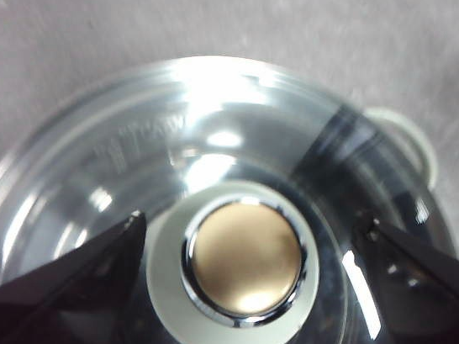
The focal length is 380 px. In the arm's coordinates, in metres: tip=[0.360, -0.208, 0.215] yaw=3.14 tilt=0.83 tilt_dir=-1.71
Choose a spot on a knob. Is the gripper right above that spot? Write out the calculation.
Knob: pixel (244, 267)
Going straight down, the gripper lands at: (248, 228)
Offset right in the image ≈ -0.002 m
Offset up in the image ≈ -0.013 m
Image right, in the arm's axes = (cos(yaw), sin(yaw)) = (cos(3.14), sin(3.14)) = (-1.000, 0.002)
Image up, in the arm's axes = (-sin(yaw), cos(yaw)) = (-0.002, -1.000)
Move = offset right · image right + offset up · image up = -0.002 · (-1.000, 0.002) + (-0.013) · (-0.002, -1.000) = (0.002, 0.013) m
Target = tip + move = (0.360, -0.208) + (0.002, 0.013) = (0.362, -0.195) m
Distance to move = √(0.002² + 0.013²) = 0.013 m
Lined up (within 0.02 m)? 0.013 < 0.02, so yes
